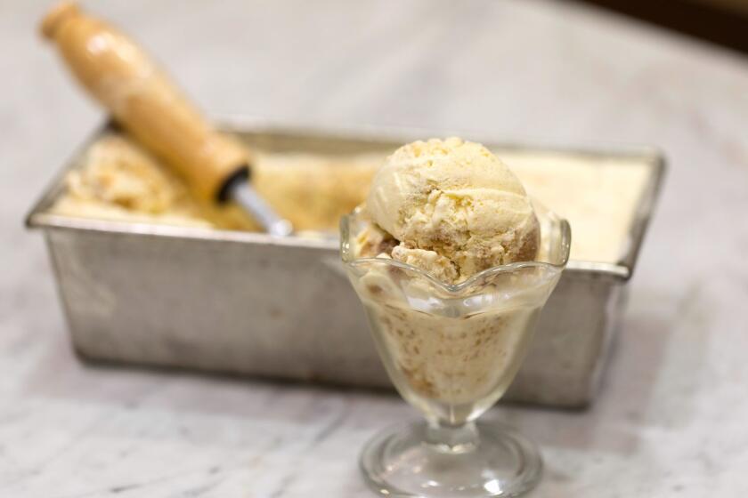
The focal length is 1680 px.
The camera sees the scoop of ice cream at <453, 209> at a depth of 0.574 meters.
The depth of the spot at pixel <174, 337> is 0.687 meters.
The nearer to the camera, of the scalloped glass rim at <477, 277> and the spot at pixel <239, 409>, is the scalloped glass rim at <477, 277>.
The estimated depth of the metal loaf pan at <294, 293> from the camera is 0.663 meters.
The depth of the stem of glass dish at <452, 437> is 0.629 meters.
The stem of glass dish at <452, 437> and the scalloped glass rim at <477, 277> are 0.090 meters apart.
